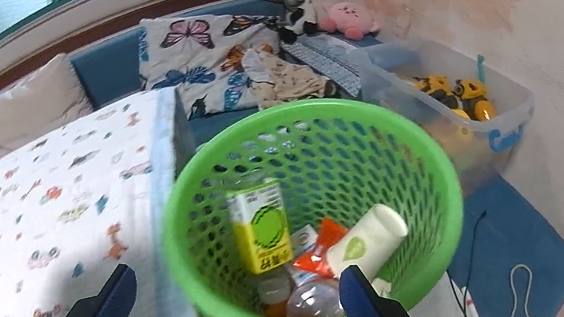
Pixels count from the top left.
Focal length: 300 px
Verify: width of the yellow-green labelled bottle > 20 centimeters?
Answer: No.
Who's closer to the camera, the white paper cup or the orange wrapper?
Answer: The white paper cup.
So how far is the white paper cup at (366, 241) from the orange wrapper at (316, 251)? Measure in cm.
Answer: 7.3 centimeters.
